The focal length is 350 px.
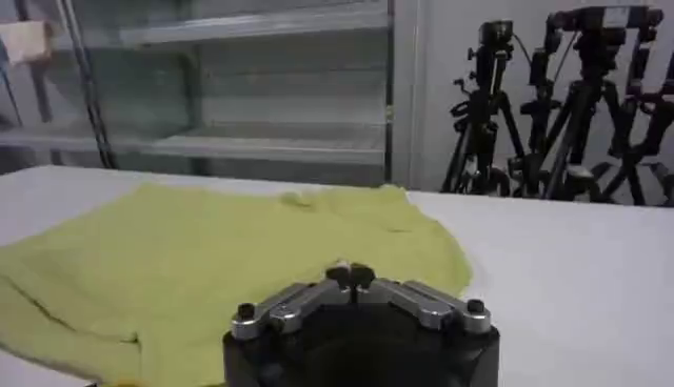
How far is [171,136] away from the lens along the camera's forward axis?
140.2cm

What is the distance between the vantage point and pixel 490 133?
2.934 ft

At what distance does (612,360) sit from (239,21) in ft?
3.507

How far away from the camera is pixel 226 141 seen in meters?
1.202

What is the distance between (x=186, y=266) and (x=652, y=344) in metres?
0.396

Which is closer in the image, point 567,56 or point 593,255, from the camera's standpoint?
point 593,255

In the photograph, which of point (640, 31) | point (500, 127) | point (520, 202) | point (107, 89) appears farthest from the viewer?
point (500, 127)

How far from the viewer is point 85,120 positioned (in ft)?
5.759

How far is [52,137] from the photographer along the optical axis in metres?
1.401

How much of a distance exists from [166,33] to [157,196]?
2.507 ft

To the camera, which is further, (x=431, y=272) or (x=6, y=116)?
(x=6, y=116)

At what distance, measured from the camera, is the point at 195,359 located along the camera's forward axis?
0.243 m

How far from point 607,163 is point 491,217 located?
89.0 centimetres

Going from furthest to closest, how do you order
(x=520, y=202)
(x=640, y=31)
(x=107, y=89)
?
(x=107, y=89) > (x=640, y=31) > (x=520, y=202)

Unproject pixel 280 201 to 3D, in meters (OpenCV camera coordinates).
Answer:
(-0.088, 0.002, 0.508)

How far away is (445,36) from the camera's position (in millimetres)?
1306

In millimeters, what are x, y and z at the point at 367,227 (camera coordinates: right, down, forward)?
(31, 33, 423)

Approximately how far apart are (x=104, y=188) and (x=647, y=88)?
1.535 m

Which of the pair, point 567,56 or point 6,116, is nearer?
point 567,56

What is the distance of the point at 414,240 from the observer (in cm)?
39.1

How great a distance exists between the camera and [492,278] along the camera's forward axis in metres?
0.323

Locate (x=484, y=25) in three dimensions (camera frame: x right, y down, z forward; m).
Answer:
(0.366, -0.444, 0.881)

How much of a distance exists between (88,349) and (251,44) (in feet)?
4.361
